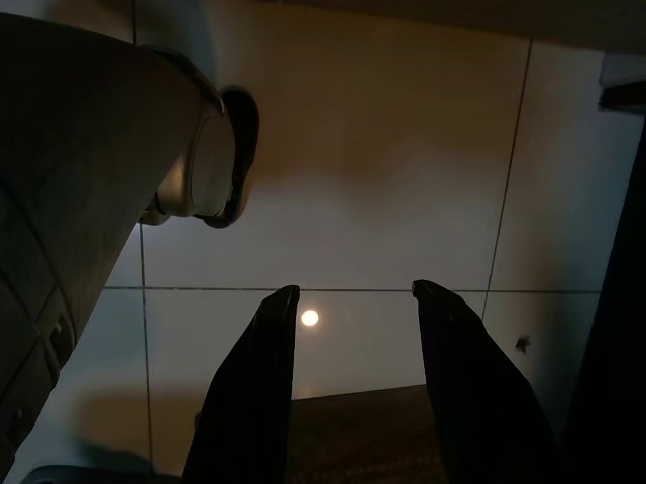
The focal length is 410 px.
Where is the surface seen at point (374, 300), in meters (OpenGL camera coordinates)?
(0.078, -0.101, -0.649)

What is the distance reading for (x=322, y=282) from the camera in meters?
0.63

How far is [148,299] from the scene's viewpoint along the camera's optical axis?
1.966 ft

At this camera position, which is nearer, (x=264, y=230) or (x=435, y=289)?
(x=435, y=289)

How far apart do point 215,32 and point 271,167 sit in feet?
0.59

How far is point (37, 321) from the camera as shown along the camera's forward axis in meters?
0.10

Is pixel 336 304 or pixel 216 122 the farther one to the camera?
pixel 336 304

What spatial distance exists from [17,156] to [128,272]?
53.9 cm

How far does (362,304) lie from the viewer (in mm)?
646

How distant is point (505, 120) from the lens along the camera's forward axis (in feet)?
1.98

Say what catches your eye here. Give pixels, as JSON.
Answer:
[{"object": "tiled floor", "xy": [385, 182]}]

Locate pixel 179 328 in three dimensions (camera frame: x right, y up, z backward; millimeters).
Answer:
(-222, -138, -617)

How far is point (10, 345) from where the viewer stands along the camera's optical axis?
9.5 cm

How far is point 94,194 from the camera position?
124mm

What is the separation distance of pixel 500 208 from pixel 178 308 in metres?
0.52

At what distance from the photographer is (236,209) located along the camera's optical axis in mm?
567

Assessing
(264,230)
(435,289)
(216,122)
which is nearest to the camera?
(435,289)

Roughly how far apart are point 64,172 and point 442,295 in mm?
105
